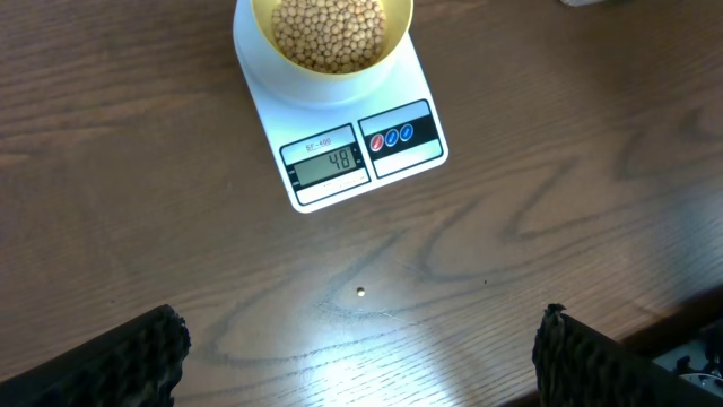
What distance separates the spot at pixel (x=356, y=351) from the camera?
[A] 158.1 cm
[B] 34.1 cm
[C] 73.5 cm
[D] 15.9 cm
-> B
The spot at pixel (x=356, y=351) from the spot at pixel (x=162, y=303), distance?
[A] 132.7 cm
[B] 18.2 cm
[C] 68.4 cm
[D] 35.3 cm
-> B
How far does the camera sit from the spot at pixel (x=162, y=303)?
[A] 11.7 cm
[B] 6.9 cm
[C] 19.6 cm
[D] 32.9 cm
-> D
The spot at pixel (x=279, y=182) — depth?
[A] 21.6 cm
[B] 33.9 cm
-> B
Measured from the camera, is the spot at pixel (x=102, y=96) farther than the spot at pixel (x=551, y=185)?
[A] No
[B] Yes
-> A
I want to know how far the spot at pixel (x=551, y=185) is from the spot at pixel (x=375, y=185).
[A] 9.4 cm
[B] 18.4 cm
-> B
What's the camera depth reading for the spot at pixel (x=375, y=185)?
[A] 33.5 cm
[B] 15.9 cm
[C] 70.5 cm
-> A
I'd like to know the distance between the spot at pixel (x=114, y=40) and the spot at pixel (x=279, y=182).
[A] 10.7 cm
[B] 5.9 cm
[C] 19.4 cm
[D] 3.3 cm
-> C
